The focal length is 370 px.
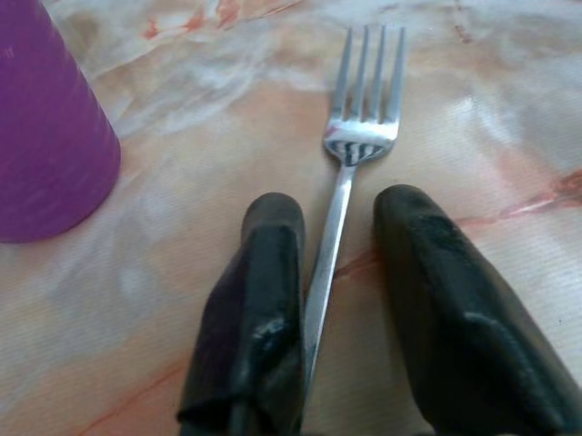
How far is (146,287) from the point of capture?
9.8cm

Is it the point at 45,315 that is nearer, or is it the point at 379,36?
the point at 45,315

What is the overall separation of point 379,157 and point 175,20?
0.407 ft

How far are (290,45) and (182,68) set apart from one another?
4.5 cm

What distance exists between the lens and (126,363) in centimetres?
8.8

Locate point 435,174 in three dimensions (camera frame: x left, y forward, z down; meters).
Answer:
(-0.042, 0.106, -0.012)

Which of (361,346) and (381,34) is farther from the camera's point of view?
(381,34)

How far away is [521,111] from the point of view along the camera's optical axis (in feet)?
0.373

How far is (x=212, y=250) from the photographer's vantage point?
101 mm

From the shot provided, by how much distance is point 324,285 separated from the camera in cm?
9.6

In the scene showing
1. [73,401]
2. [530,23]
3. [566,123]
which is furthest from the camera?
[530,23]

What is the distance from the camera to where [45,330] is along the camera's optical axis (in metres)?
0.095

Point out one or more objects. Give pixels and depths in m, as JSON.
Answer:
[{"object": "fork", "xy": [348, 182], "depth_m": 0.119}]

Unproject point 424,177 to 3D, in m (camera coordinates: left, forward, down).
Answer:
(-0.039, 0.108, -0.011)

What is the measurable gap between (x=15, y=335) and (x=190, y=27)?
0.140 meters

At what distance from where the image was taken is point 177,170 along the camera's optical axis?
11.9cm

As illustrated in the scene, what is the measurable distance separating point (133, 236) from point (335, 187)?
0.210 feet

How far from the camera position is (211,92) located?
0.138 metres
